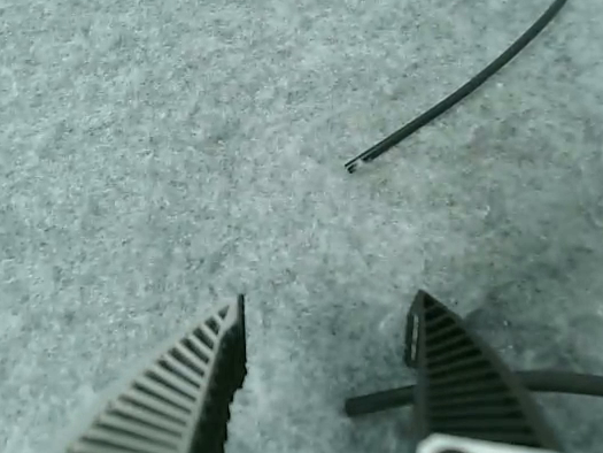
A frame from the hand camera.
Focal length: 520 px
Straight-line distance, the point at <309, 308> to the point at <581, 360> in inches? Roughly is fine. Just the number. Answer: 3
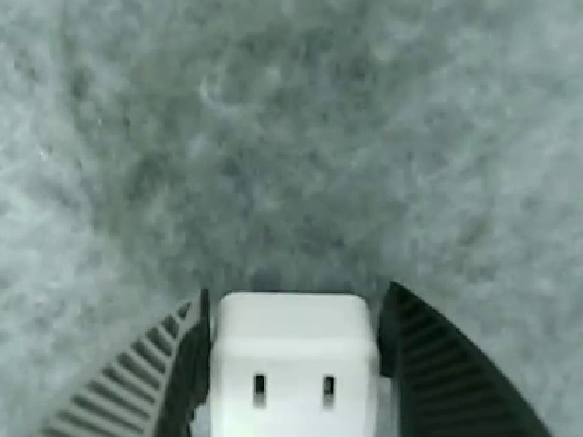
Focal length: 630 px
Straight-line distance, the point at <519, 379> to the point at <169, 296> in inches? Roughly is fine. Just the number. Answer: 3
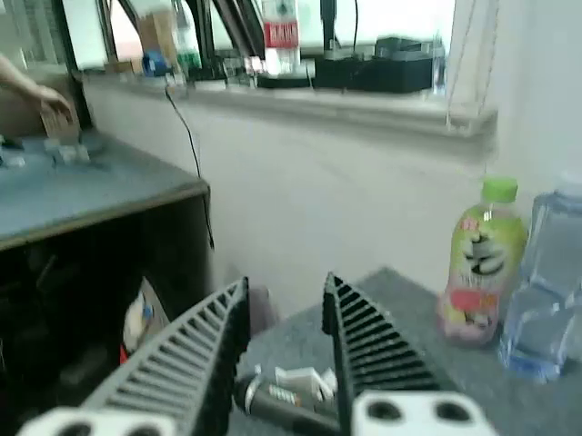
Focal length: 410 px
Straight-line distance, the point at <559, 221> to the point at <270, 74> in inches? Roughly is fine. Just the number. Answer: 21
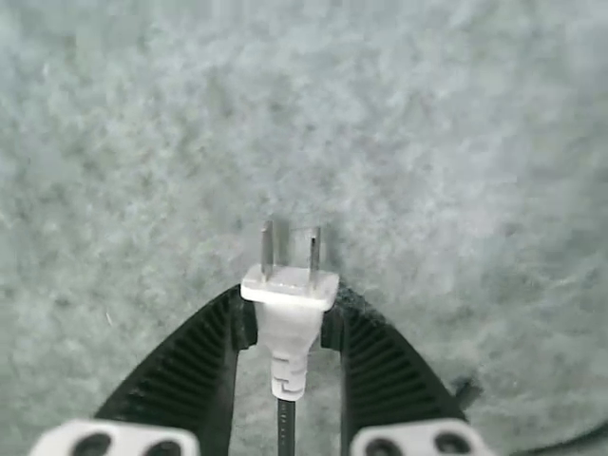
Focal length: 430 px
Straight-line distance, the point at <387, 211> to the point at <123, 297> in inches? Roughly is fine. Just the number. Answer: 3
